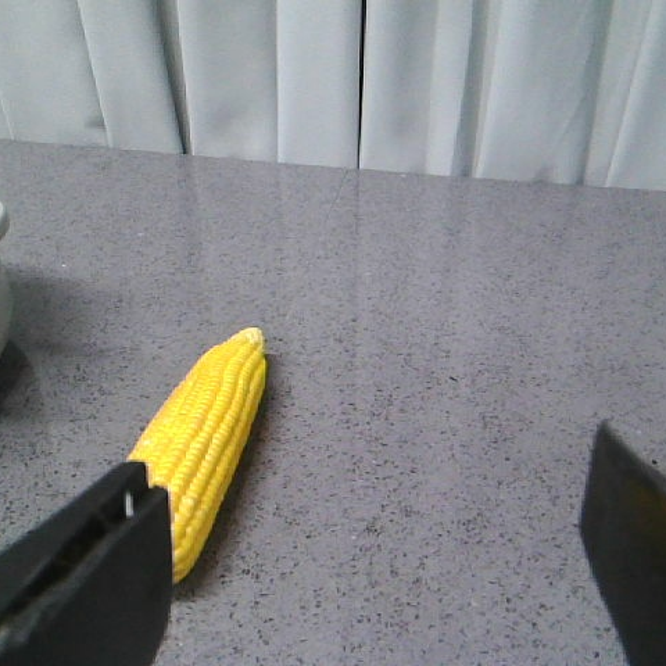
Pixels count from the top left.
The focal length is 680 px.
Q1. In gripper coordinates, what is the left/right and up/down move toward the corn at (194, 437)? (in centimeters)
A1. left: 8.4 cm, then down: 10.1 cm

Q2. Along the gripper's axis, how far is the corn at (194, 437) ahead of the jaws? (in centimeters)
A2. about 19.2 cm

